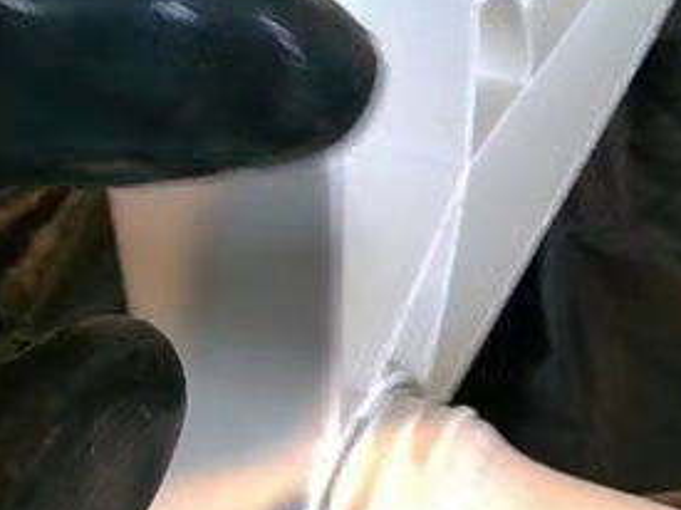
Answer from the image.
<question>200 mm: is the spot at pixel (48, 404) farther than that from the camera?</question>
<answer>no</answer>
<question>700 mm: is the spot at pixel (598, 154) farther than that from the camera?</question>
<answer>no</answer>
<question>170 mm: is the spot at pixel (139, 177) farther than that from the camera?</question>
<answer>no</answer>
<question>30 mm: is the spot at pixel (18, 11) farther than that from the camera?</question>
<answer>yes</answer>
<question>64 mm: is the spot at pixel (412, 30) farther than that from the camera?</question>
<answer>yes</answer>
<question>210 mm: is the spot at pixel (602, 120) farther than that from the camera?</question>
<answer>yes</answer>
